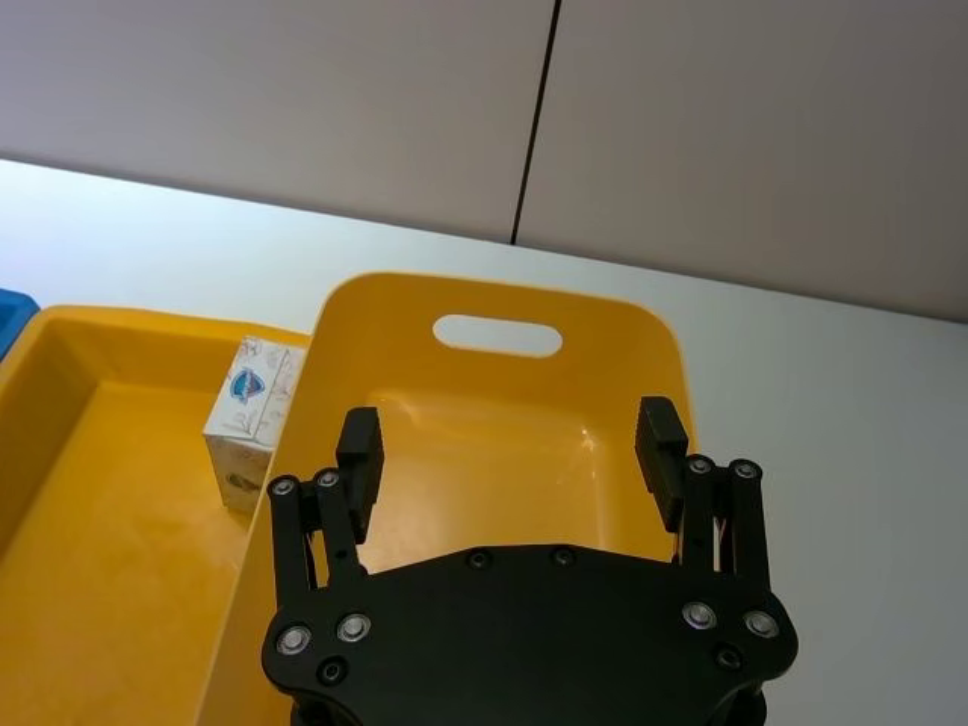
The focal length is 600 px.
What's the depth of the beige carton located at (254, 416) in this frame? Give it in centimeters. Approximately 28.7 cm.
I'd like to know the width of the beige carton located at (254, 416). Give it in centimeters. Approximately 3.4 cm.
